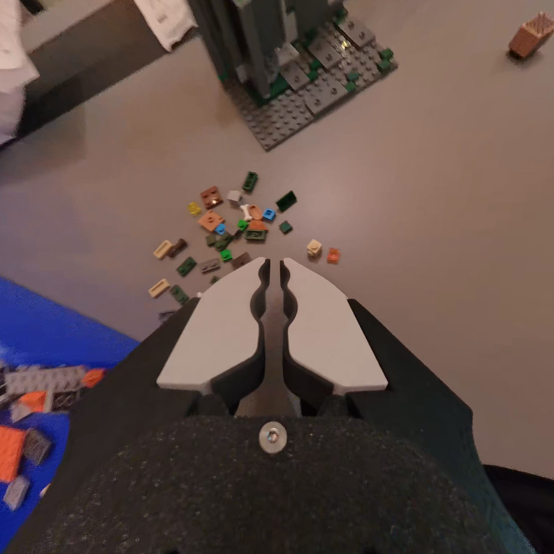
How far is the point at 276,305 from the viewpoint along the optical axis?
171mm

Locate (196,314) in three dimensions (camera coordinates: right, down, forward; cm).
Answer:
(-3.0, 1.4, 8.6)

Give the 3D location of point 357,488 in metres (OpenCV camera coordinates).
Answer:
(0.015, 0.039, 0.042)

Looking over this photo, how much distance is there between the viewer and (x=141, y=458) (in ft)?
0.149

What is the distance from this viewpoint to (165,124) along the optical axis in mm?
229

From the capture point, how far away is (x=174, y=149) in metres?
0.221

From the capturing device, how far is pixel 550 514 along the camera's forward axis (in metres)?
0.107

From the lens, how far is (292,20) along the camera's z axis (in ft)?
0.650

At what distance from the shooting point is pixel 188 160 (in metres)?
0.214

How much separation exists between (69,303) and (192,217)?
13.3 cm

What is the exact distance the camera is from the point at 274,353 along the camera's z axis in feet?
0.537

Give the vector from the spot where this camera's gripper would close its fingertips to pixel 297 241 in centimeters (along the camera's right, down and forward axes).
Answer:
(1.7, -1.8, 3.4)

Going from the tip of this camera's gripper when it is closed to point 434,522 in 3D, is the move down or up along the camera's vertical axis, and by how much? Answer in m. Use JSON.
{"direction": "down", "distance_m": 0.050}

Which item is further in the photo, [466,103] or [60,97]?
[60,97]

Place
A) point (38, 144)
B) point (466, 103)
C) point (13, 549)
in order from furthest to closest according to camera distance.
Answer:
point (38, 144) > point (466, 103) > point (13, 549)

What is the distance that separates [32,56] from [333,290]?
0.484m

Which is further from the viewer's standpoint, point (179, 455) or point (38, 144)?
point (38, 144)

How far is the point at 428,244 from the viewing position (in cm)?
15.9

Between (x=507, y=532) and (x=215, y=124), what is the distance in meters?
0.276

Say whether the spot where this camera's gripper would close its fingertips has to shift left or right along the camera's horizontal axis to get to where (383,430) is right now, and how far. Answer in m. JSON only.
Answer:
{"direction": "right", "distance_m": 0.024}

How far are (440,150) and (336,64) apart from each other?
0.116m

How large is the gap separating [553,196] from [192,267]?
0.834 feet

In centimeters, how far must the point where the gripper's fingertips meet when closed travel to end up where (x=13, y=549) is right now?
12.6

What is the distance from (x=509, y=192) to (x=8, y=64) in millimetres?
392

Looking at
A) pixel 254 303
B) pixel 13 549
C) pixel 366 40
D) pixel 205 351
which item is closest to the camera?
pixel 13 549

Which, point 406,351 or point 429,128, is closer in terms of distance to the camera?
point 406,351

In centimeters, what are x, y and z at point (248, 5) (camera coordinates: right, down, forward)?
(-1.8, -17.0, 14.5)
